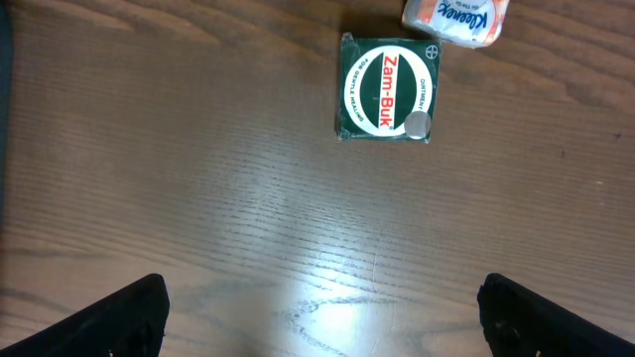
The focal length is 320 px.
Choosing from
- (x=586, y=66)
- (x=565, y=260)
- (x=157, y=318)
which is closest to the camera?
(x=157, y=318)

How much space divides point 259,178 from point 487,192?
17.3 centimetres

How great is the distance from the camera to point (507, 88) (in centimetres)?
22.2

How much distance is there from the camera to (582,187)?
0.239 m

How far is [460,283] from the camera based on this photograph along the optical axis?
0.265 metres

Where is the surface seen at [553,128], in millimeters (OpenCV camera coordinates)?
(167, -37, 228)

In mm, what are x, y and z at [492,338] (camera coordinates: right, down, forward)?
(46, 42, 84)

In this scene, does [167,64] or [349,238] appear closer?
[167,64]

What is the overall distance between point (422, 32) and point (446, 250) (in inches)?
6.46

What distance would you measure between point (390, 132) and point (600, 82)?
0.499 feet

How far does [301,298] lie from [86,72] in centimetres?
23.8

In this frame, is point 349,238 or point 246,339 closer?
point 349,238

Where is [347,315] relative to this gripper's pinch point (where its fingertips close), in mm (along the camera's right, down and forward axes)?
(25, 84, 182)

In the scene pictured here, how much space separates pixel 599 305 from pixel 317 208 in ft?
0.821

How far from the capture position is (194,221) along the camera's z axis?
0.257m

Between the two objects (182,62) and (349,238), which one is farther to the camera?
(349,238)

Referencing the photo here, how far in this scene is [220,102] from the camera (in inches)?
9.08

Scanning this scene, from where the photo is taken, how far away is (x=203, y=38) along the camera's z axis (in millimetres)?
219

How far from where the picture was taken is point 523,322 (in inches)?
2.77

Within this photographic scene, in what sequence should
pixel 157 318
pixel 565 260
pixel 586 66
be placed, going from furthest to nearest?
1. pixel 565 260
2. pixel 586 66
3. pixel 157 318

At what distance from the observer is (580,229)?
0.816 feet

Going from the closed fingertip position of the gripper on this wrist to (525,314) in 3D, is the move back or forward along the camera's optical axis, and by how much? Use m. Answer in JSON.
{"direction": "back", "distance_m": 0.025}

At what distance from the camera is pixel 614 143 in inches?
9.04

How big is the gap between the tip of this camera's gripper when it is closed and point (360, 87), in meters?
0.143

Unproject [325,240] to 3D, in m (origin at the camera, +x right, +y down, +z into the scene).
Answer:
(0.005, 0.049, 0.258)

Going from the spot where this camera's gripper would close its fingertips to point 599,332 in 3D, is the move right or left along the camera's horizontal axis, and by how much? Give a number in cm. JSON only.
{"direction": "right", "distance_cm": 5.5}

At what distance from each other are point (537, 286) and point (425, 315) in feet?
0.310
